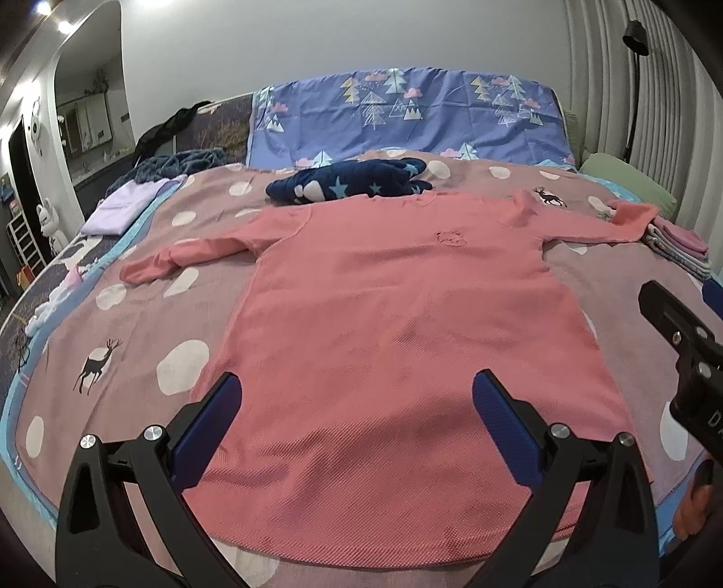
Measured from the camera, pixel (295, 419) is 18 cm away.
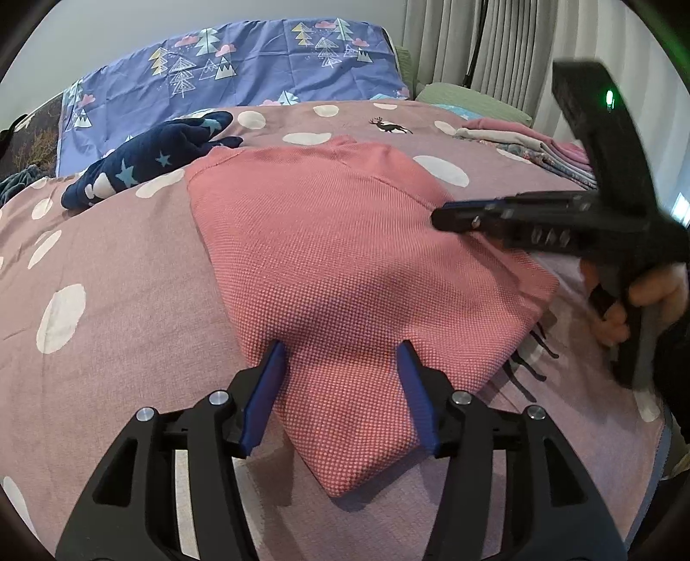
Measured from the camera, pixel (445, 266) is 14 cm away.
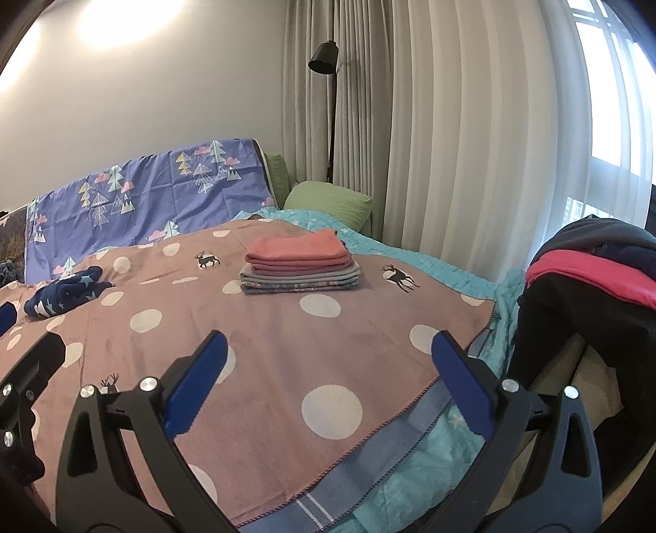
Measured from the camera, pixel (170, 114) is 108 cm away.
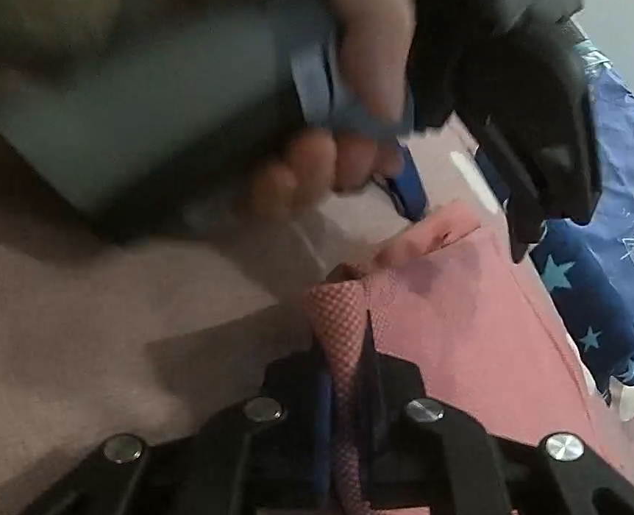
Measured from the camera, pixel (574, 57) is 11 cm away.
